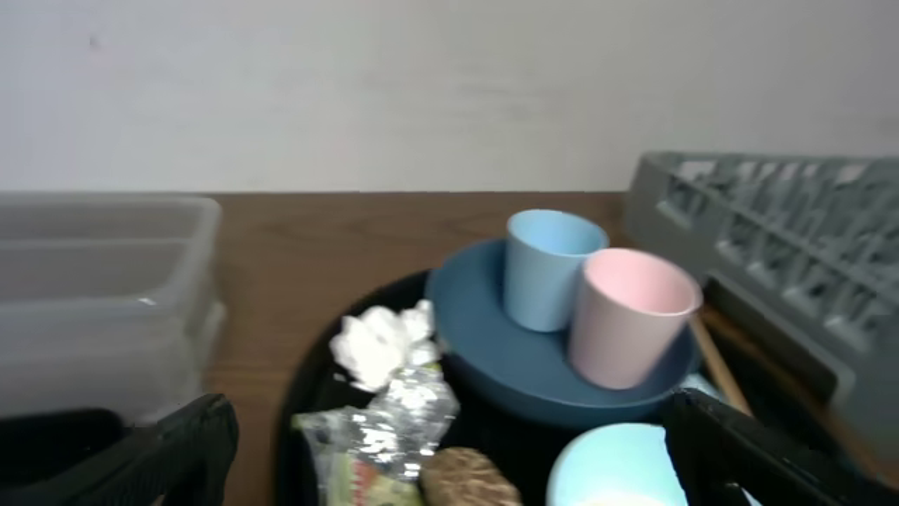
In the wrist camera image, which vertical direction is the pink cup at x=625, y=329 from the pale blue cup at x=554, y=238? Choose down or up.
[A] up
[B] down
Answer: [B] down
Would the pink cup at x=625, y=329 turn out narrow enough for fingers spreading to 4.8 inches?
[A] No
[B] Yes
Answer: [B] Yes
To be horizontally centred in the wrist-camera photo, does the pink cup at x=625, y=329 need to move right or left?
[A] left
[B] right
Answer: [A] left
